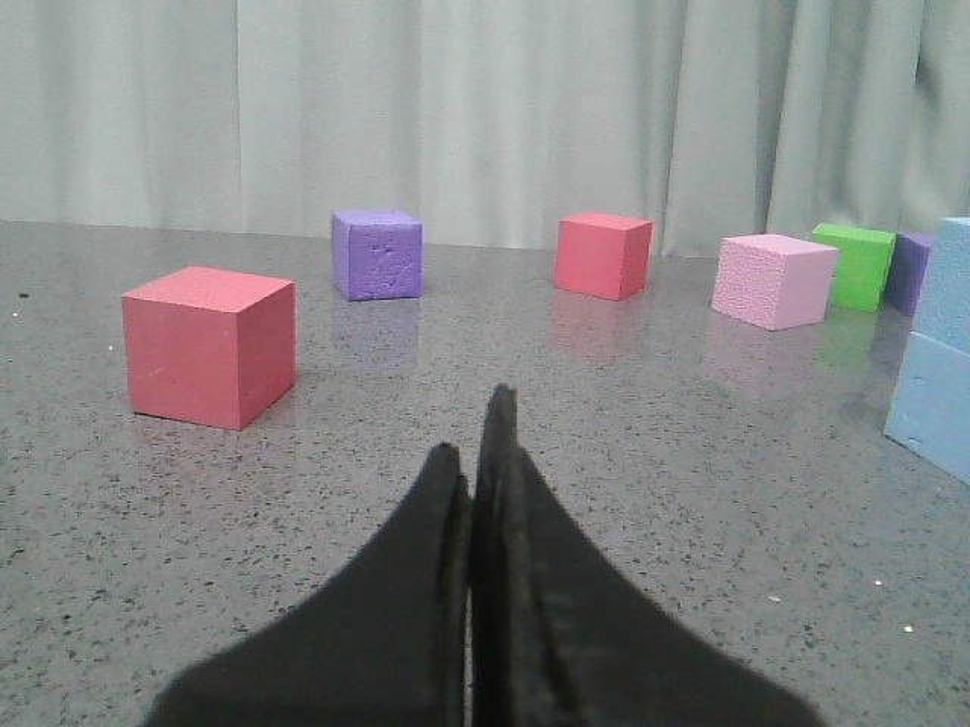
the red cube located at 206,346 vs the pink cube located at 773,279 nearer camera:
The red cube
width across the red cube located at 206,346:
8.3 centimeters
